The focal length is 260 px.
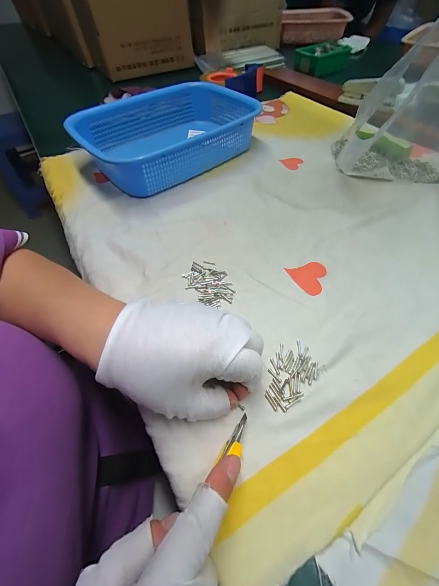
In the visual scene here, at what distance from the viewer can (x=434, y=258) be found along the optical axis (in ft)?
0.96

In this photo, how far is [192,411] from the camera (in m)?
0.21

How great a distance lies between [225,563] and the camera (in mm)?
188

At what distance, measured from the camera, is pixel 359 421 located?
21.8 cm

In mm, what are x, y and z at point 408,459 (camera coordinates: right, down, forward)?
(140, 119, 202)

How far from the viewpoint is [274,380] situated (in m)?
0.24

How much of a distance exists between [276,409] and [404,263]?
0.742ft

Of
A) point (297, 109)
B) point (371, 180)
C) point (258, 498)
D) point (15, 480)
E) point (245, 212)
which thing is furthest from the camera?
point (297, 109)

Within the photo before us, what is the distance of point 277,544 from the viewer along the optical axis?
18.8 centimetres

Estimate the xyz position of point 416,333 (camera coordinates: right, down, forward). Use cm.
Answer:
(19.3, 3.7, 25.0)

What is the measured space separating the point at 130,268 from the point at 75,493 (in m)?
0.20

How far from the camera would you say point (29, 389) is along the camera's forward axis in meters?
0.20

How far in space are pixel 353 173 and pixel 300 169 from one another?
0.282ft

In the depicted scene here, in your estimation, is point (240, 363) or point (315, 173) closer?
point (240, 363)

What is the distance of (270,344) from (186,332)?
95 millimetres

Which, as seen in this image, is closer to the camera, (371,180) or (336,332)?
(336,332)

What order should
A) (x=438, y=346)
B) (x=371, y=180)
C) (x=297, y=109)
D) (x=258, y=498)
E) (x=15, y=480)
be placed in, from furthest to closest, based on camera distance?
(x=297, y=109) → (x=371, y=180) → (x=438, y=346) → (x=258, y=498) → (x=15, y=480)

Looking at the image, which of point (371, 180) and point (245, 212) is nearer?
point (245, 212)

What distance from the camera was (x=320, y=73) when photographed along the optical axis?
67.4 centimetres

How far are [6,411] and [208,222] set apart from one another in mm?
268

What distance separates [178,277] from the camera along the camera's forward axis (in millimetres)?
307

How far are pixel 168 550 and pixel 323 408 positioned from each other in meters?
0.14

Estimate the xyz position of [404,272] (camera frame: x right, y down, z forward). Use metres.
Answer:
(0.215, -0.026, 0.289)
